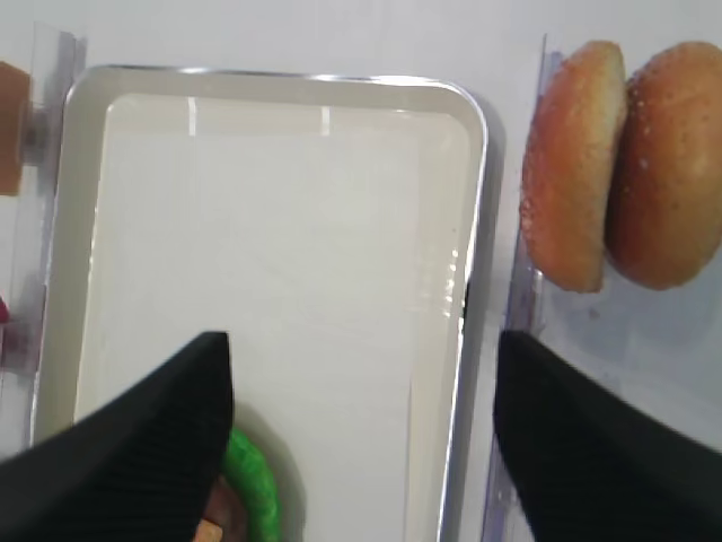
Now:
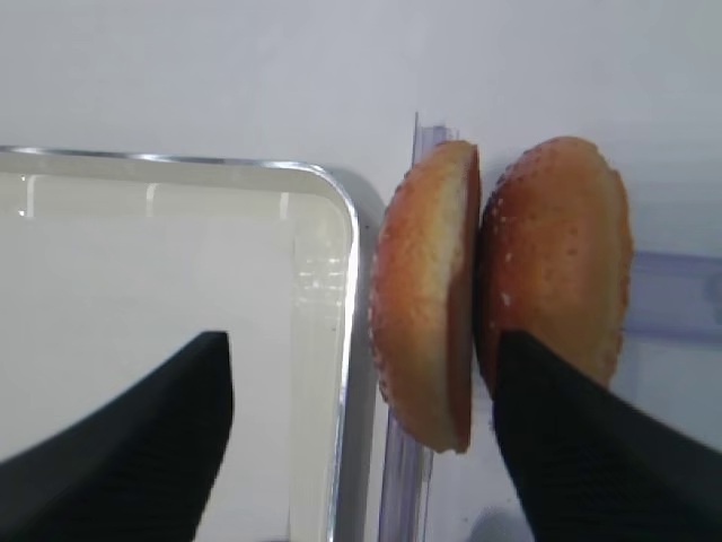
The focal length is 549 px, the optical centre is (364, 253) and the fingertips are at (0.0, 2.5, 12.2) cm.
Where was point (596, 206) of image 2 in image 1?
out of view
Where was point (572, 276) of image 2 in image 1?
[704, 137]
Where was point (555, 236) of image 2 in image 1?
[691, 107]
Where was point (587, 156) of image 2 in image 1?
[713, 50]
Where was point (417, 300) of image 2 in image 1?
[587, 146]
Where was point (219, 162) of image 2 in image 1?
[370, 79]
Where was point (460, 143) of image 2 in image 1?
[607, 41]
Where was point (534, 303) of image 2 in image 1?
[670, 161]
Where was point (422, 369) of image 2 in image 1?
[586, 202]
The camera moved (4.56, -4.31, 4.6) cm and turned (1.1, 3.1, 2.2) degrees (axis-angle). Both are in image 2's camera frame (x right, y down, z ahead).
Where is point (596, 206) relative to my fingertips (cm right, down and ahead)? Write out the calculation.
Match in image 1: out of view, so can't triangulate
Depth by eye: about 14.0 cm
Right of the camera = (x - centre x) * depth / focal length = (596 - 364) * 14.0 / 549 = 5.9 cm
Down from the camera = (y - centre y) * depth / focal length = (206 - 253) * 14.0 / 549 = -1.2 cm
Offset = (right, down, depth) - fingertips = (5.9, -1.2, 14.0) - (0.0, 2.5, 12.2) = (5.9, -3.7, 1.8) cm
Would closing now pinch that exact spot? no
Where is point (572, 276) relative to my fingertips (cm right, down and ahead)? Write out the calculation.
Match in image 1: (704, 137)
Lens distortion: small
With the camera's turn undone = (704, 137) rotated by (-1.1, -3.1, -2.2) degrees = (659, 139)
Parallax in y = 139 - 276 = -137 px
Pixels from centre = 139 - 253 = -114 px
Depth = (focal length * move down - pixels from centre * move ahead) / parallax = (549 * (-4.31) - (-114) * 4.6) / (-137) = (-2366.19 - (-524.4)) / (-137) = -1841.79 / (-137) = 13.4 cm
Right of the camera = (x - centre x) * depth / focal length = (572 - 364) * 13.4 / 549 = 5.1 cm
Down from the camera = (y - centre y) * depth / focal length = (276 - 253) * 13.4 / 549 = 0.6 cm
Offset = (right, down, depth) - fingertips = (5.1, 0.6, 13.4) - (0.0, 2.5, 12.2) = (5.1, -1.9, 1.2) cm
Would closing now pinch that exact spot? no
